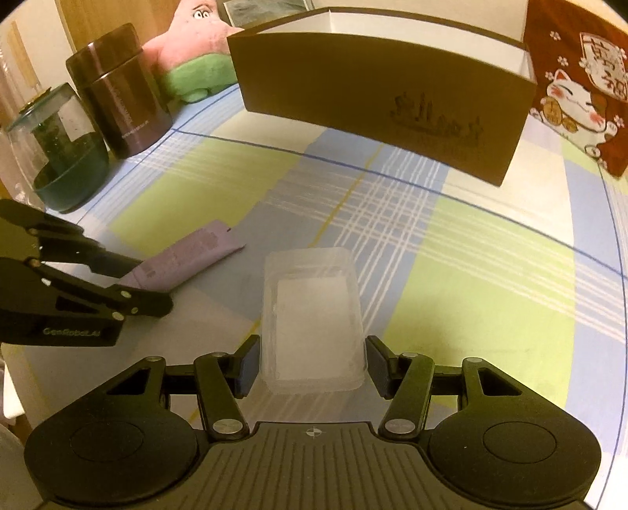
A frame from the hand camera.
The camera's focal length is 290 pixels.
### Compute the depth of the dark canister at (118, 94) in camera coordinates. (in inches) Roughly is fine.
11 inches.

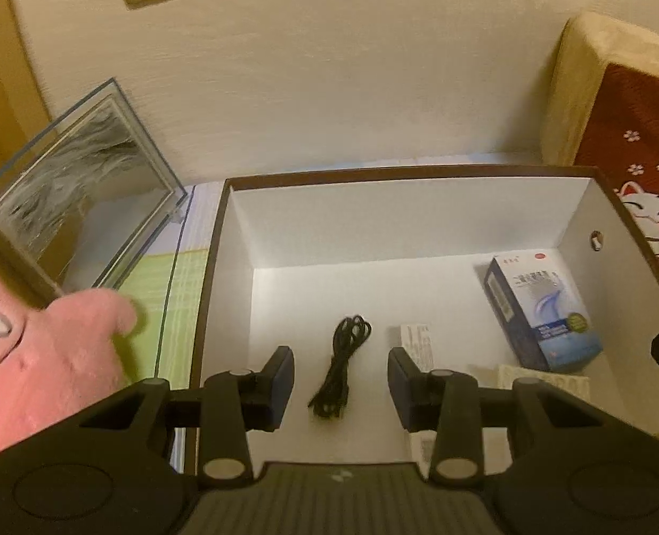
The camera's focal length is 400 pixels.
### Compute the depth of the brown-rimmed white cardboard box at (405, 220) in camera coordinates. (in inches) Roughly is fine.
14 inches.

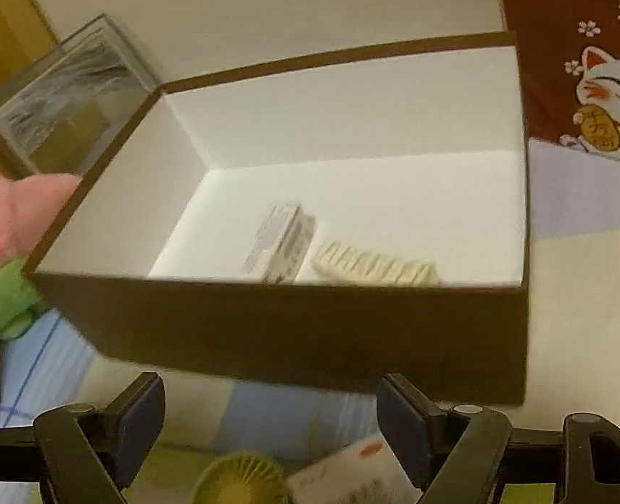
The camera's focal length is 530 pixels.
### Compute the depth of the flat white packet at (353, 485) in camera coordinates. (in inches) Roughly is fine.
10 inches.

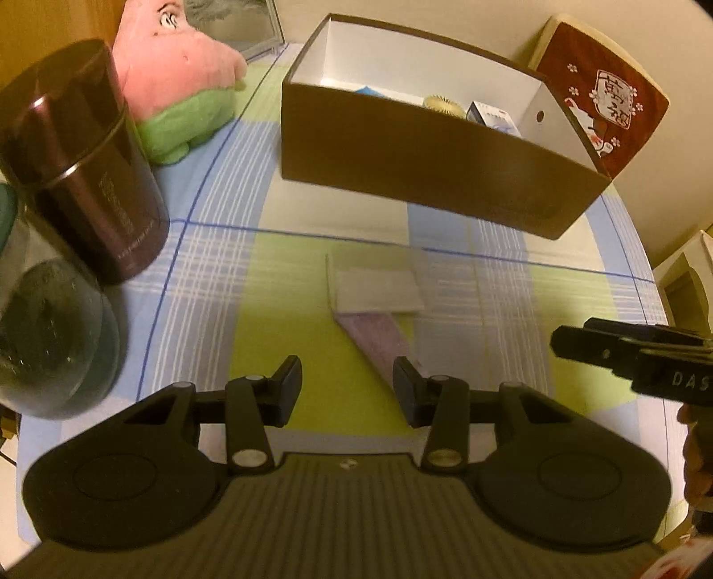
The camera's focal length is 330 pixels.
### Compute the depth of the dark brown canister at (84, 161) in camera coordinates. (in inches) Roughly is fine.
6 inches.

